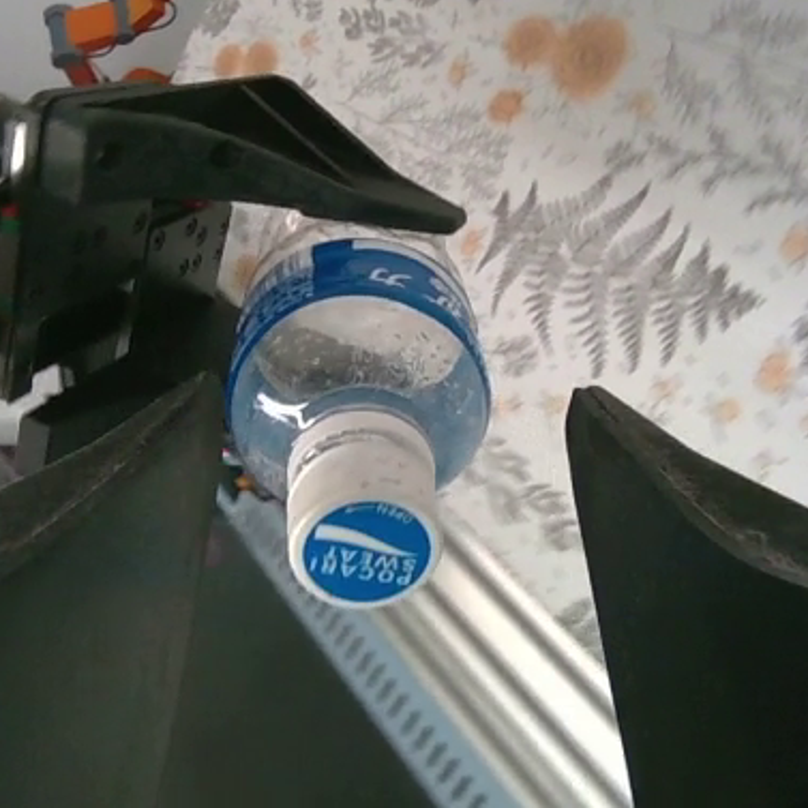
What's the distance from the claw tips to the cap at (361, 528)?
Close to 2.6 cm.
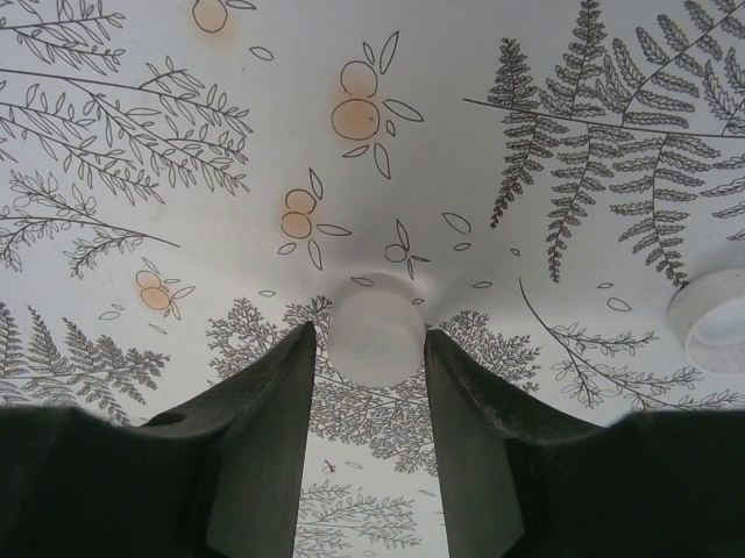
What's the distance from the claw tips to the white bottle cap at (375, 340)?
Close to 0.7 cm.
